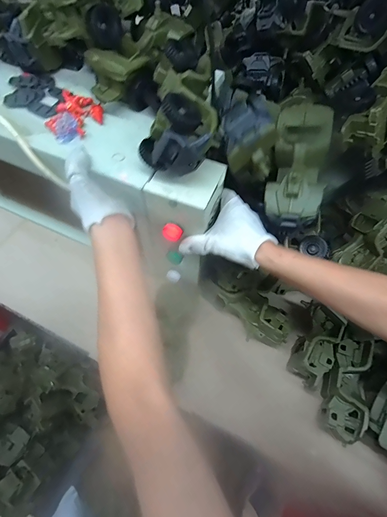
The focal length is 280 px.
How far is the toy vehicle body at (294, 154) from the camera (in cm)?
42.6
